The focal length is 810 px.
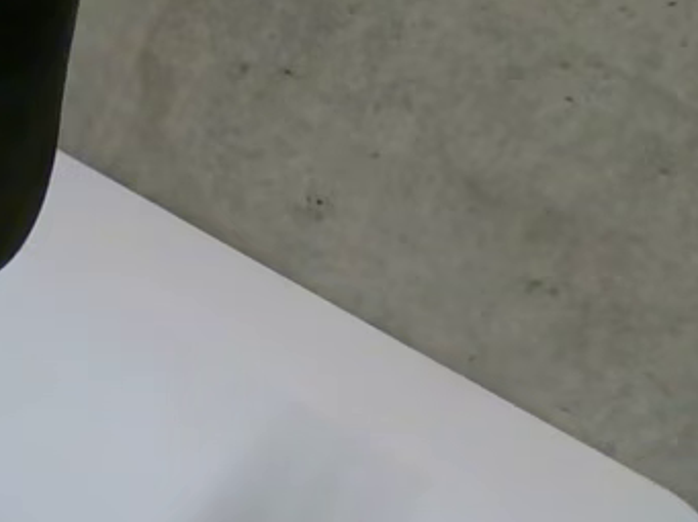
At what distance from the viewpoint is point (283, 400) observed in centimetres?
60.1

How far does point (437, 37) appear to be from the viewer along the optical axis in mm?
657

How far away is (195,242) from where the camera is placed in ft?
2.407

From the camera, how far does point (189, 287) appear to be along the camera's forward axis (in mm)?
671

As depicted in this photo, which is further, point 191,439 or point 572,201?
point 572,201

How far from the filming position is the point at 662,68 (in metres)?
0.622

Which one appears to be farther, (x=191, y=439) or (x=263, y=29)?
(x=263, y=29)

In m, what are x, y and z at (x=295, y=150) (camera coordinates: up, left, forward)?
(0.099, 0.047, 0.715)

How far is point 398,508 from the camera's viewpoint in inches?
21.71

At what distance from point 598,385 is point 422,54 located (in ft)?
1.088

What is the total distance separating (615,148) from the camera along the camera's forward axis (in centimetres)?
65.1

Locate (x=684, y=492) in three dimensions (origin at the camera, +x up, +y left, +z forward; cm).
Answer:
(-20.8, -30.3, 73.1)

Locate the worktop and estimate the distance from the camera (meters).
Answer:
(273, 404), 0.592 meters

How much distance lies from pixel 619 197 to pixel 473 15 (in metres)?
0.195

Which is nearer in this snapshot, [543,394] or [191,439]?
[191,439]

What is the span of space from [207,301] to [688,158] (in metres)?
0.408

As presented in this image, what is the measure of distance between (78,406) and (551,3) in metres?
0.454

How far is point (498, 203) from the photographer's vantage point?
689 mm
